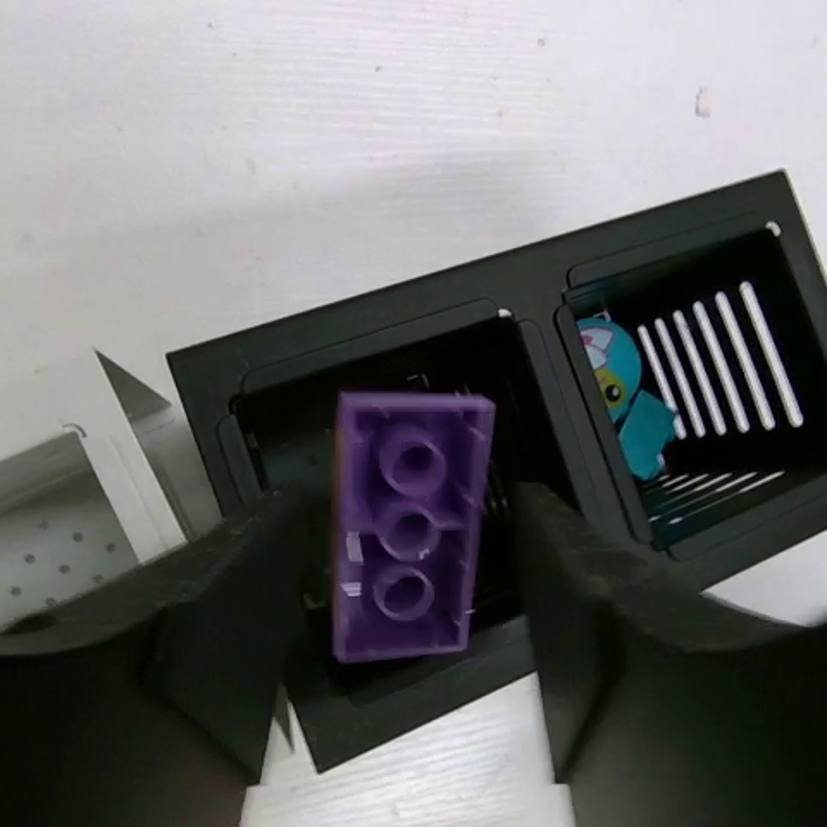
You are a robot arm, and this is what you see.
How far should the hand move laterally to line up with the purple lego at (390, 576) (mm)? No need to be exact. Use signs: + is right.
-3
Say whether the black container at (793, 464) is left of the gripper. (yes/no)
No.
How far does the hand have to reach forward to get level with the black container at (793, 464) (mm)? No need to be exact.
47
